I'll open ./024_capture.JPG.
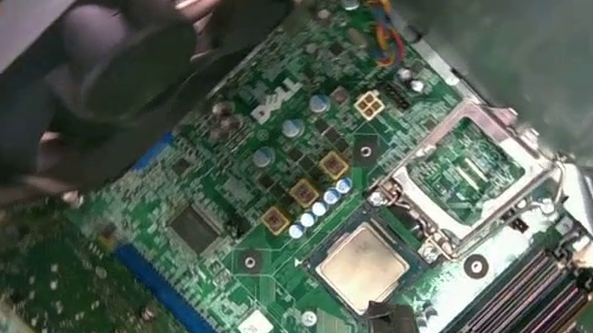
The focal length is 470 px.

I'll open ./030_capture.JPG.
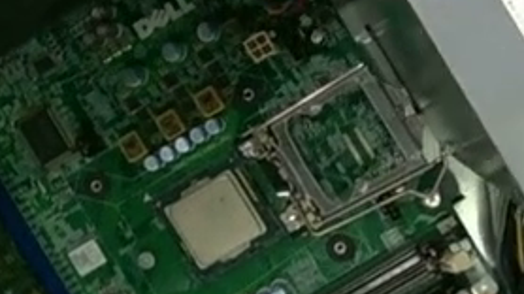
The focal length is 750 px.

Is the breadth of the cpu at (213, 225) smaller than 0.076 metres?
yep
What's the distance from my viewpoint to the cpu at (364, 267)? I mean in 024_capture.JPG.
Close to 0.215 metres.
